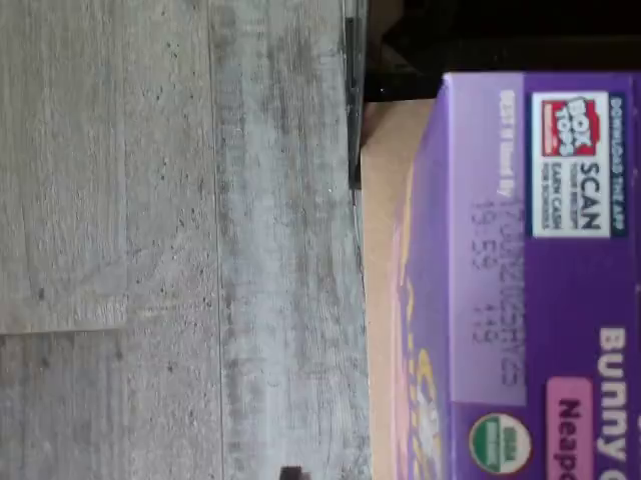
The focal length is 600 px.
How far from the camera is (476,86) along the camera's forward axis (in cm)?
10.5

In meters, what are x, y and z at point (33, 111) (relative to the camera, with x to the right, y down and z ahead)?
(-0.189, -0.089, 0.388)

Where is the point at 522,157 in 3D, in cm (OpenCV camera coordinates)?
(3.3, -1.6, 10.3)

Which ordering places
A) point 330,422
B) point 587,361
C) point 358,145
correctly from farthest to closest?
point 330,422, point 358,145, point 587,361

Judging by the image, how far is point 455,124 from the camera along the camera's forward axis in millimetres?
106

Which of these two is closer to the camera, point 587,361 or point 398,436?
point 587,361

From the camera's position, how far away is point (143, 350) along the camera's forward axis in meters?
0.374

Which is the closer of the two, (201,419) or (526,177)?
(526,177)

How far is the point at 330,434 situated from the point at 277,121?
198 millimetres

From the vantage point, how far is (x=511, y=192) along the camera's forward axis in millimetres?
103

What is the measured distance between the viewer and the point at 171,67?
0.389 metres

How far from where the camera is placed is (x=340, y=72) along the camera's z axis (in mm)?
388

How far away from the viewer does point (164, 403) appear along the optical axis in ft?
1.217

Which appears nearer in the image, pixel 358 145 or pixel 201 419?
pixel 358 145

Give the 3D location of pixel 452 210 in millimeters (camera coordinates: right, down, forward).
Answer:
(21, -7, 105)

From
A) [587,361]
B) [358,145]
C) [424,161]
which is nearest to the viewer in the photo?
[587,361]

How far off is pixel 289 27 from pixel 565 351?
13.31 inches

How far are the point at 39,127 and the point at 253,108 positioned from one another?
0.137 meters

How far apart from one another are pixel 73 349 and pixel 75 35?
7.89 inches

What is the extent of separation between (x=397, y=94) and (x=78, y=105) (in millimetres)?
210

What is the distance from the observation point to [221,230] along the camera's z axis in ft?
1.246

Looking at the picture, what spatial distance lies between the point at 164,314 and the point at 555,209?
0.311m

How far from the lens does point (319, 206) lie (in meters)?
0.381
